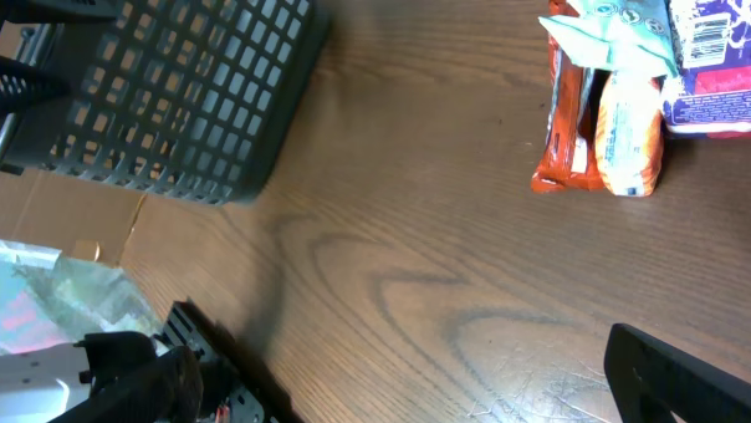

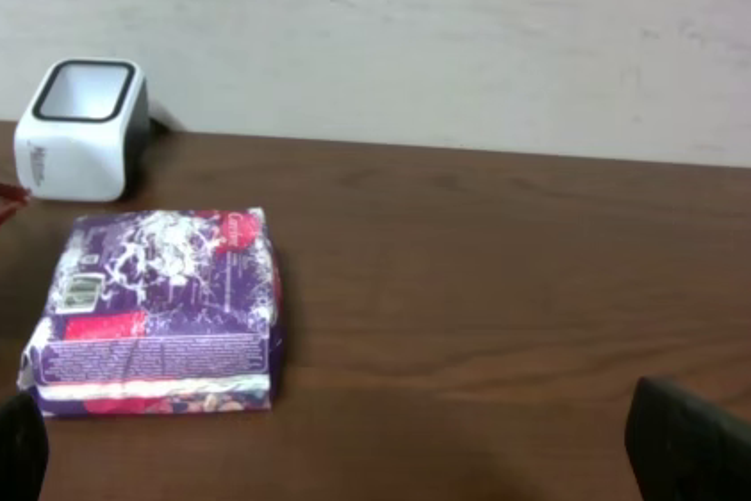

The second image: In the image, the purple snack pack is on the left.
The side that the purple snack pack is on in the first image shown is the right.
